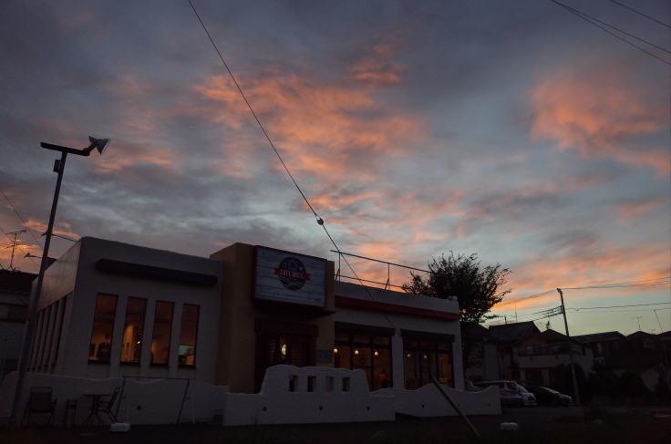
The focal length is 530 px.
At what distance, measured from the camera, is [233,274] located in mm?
19844

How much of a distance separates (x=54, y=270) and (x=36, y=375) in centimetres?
802

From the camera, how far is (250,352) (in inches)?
770

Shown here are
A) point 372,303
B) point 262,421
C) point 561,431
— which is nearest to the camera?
point 561,431

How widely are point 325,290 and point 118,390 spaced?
9476 millimetres

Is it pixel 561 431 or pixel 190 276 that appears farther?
pixel 190 276

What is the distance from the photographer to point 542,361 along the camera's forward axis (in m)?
58.4

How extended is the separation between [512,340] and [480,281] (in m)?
22.0

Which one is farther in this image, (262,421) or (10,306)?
(10,306)

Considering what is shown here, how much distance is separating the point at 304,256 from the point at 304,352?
3.84 m

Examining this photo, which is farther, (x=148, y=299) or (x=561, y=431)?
(x=148, y=299)

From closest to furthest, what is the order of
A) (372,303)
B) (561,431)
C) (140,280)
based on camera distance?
(561,431) → (140,280) → (372,303)

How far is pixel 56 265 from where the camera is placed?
68.1 ft

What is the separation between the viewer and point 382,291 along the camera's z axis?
26625 millimetres

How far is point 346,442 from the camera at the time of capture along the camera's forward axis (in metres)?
10.3

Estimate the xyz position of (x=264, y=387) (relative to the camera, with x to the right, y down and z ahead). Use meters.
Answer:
(-2.11, 4.96, 15.96)

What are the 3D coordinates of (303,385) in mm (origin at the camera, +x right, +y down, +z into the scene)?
(-1028, 5185, 16953)

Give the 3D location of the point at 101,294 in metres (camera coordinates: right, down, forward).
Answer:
(-7.72, 2.38, 17.62)

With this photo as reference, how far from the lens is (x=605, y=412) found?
710 inches

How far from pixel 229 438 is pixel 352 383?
909 centimetres

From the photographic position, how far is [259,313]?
66.3 ft

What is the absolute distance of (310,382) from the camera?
17.7 meters

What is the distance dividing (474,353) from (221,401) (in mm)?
47178
